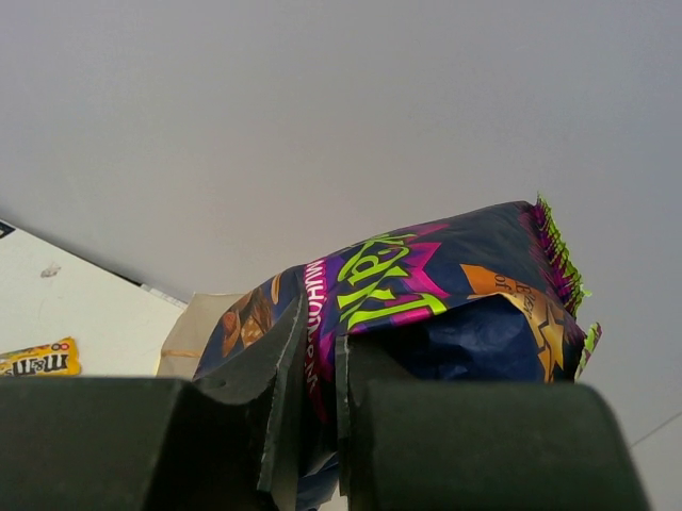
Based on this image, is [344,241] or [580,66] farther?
[344,241]

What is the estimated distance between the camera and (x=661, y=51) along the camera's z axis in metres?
0.244

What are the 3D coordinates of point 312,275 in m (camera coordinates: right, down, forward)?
(-0.010, 0.005, 0.147)

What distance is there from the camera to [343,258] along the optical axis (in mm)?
147

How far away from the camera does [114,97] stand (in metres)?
0.472

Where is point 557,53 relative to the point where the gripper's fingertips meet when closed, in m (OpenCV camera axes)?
(0.147, -0.151, 0.118)

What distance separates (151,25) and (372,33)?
22.4cm

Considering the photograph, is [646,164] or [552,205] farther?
[552,205]

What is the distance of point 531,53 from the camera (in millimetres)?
274

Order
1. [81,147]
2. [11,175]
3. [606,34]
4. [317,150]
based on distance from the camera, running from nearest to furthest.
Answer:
[606,34]
[317,150]
[81,147]
[11,175]

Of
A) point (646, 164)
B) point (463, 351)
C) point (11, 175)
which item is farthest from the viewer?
point (11, 175)

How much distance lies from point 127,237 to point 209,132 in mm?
320

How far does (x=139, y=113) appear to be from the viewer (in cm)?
47.1

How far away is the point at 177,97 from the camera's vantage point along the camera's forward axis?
43.2cm

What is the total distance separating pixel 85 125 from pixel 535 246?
0.569 meters

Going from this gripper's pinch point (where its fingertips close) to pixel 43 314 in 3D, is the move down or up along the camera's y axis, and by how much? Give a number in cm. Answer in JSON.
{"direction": "down", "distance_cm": 7.1}

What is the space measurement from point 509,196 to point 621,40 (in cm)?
12.7

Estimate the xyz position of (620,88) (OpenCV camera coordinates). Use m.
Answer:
(0.179, -0.111, 0.264)

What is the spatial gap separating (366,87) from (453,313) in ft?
0.878

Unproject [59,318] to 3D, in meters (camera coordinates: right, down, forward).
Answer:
(-0.465, 0.094, 0.680)

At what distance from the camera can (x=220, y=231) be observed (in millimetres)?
551

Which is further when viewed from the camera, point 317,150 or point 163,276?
point 163,276

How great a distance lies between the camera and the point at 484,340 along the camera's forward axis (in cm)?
11.8

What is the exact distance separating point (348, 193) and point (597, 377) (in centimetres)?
31.5

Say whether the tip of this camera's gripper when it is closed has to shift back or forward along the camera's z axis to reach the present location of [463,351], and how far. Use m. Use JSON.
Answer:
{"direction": "back", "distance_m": 0.032}

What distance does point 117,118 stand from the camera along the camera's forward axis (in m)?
0.493

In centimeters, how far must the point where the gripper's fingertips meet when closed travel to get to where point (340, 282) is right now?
1.9
